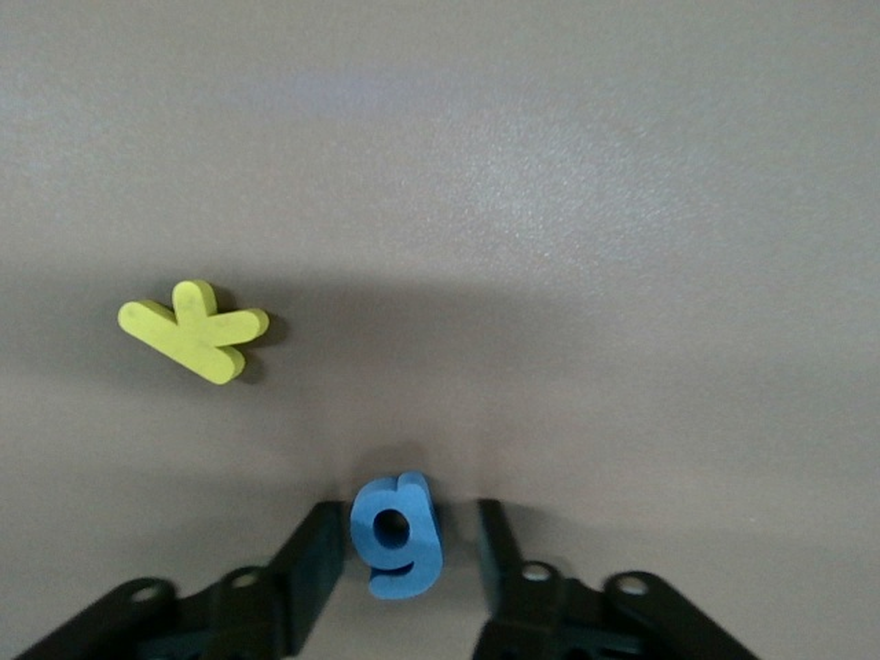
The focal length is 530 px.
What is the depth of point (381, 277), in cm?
14.3
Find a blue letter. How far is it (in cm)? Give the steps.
Position in the image: (395, 532)
Edge pixels: (382, 479), (411, 595)
Size in the image = √((411 - 382)² + (595 - 479)²) = 120 px
Actual size ≈ 3.2 cm
Distance from the camera = focal length × actual size / size in the image = 530 × 3.2 / 120 = 14.1 cm
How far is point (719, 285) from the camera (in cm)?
14.3
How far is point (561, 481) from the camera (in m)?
0.151
